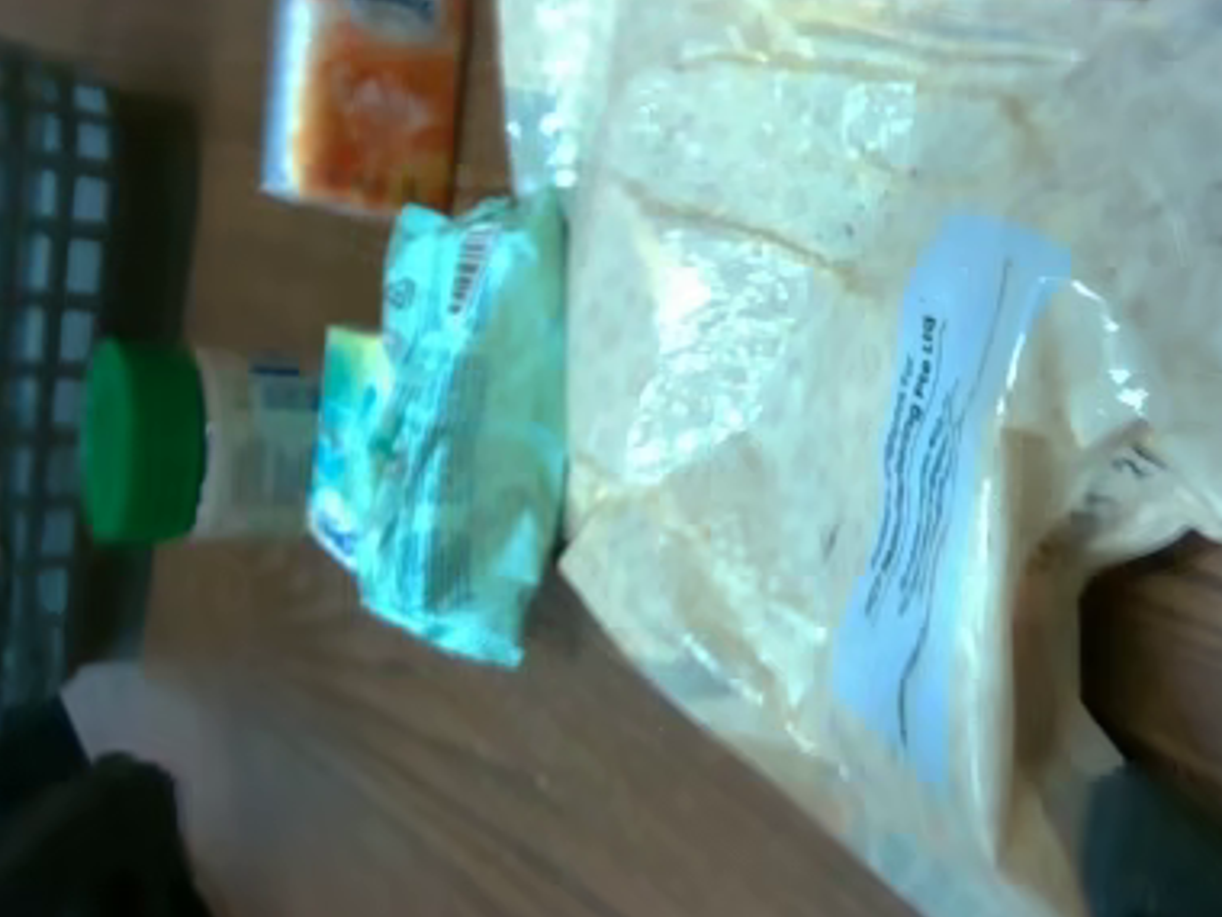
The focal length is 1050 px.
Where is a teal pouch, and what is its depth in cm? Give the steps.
Position in the image: (442, 439)
Edge pixels: (425, 638), (463, 218)
Span in the image = sqrt((463 - 425)^2 + (638 - 218)^2) = 422 px
True span: about 11.0 cm
Distance = focal length * true span / span in the image = 1050 * 11.0 / 422 = 27.4 cm
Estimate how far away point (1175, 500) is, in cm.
12.9
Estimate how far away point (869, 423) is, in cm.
15.6
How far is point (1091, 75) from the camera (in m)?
0.14
